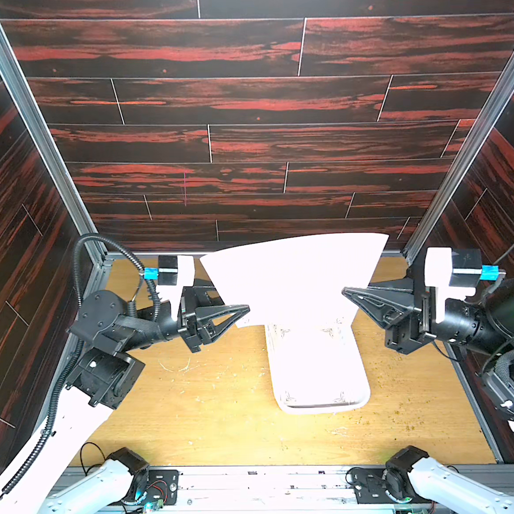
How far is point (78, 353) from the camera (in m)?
0.487
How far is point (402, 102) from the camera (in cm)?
83.2
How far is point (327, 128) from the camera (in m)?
0.877
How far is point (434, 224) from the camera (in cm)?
111.3
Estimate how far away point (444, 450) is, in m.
0.811
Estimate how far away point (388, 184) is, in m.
1.027
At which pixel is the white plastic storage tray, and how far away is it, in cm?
(318, 367), 86.6 cm
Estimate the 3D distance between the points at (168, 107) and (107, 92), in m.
0.150
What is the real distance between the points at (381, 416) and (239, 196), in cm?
76.1
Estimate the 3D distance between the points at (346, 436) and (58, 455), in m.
0.675
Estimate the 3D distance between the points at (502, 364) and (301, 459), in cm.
56.3
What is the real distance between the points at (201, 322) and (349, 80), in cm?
71.9
